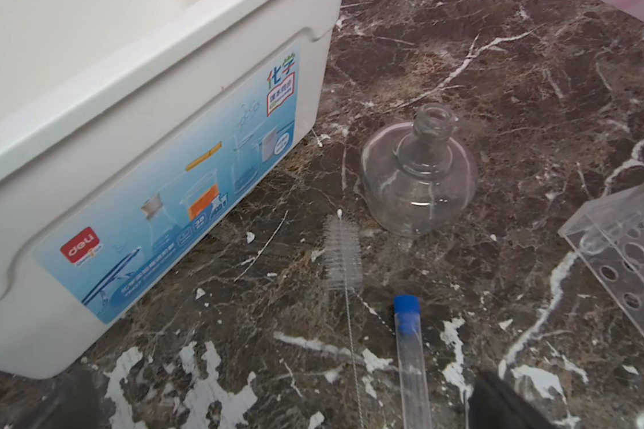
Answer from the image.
1. To keep the part of the white bin at (7,44) in the shot while discarding one half, right or left, which half goes?
[A] right [B] left
[A] right
2. Suppose a robot drags the white bin at (7,44) a little to the right. Relative to the image, is that away from the centre or toward the centre?
[A] toward the centre [B] away from the centre
[A] toward the centre
